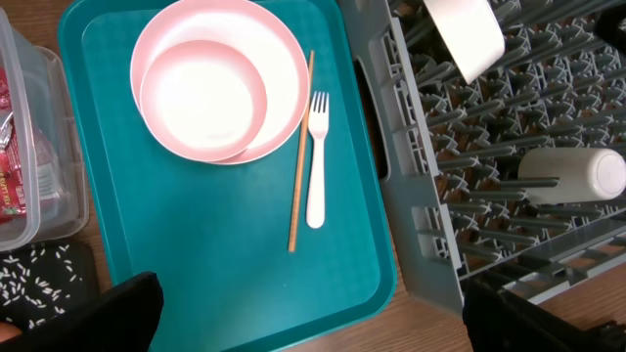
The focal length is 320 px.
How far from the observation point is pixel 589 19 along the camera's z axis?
47.7 cm

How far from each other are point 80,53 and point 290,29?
22.5cm

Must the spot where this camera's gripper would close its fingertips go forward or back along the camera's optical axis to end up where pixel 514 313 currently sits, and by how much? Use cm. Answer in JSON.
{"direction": "back", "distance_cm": 2.3}

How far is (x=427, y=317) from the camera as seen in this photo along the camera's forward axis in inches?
16.32

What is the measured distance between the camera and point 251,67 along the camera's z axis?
1.168 feet

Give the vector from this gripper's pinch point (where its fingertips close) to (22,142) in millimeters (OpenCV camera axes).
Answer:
(-207, -59, 130)

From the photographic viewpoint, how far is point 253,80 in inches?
14.13

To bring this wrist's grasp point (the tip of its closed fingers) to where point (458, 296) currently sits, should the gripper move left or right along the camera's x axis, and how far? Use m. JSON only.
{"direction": "right", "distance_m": 0.139}

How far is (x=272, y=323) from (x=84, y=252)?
0.209 metres

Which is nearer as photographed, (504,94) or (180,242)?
(180,242)

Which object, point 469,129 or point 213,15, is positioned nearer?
point 213,15

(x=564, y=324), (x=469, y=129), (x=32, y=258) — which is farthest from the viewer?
(x=469, y=129)

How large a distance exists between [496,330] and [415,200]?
26.3cm

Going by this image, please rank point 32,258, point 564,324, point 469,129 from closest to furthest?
point 564,324 < point 32,258 < point 469,129

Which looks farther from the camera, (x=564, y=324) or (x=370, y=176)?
(x=370, y=176)

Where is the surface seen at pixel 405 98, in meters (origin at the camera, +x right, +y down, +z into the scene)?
(0.093, -0.080, 0.323)

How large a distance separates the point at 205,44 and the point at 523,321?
1.196 feet

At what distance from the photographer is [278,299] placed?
364 millimetres

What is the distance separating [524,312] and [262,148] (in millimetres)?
310

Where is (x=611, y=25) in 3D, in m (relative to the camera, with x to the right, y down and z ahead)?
(0.206, -0.104, 0.218)

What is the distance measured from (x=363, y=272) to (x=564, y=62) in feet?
1.436

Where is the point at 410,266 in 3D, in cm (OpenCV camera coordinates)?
(11.3, 10.5, 37.2)

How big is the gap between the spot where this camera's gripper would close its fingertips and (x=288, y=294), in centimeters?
29.2

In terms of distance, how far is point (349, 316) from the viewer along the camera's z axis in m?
0.376

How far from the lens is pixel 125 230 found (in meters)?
0.328

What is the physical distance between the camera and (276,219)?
0.367 meters

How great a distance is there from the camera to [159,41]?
0.337m
